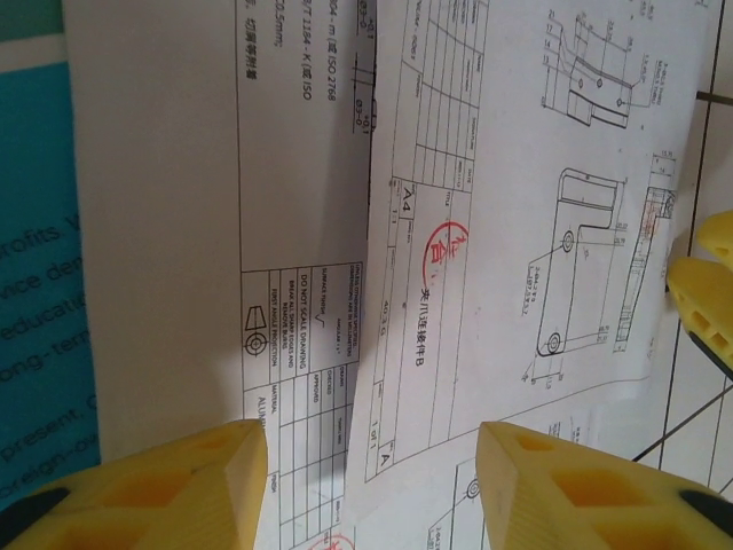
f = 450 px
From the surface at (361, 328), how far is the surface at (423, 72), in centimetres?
About 7.3 cm, straight-line.
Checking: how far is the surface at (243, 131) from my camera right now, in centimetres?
It's 9.9 cm away.
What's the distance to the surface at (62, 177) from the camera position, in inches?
Roughly 3.2 in.
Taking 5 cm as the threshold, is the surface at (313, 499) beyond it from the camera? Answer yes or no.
yes
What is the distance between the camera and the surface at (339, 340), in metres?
I'd estimate 0.124 m.
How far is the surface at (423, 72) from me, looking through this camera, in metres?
Approximately 0.124 m.
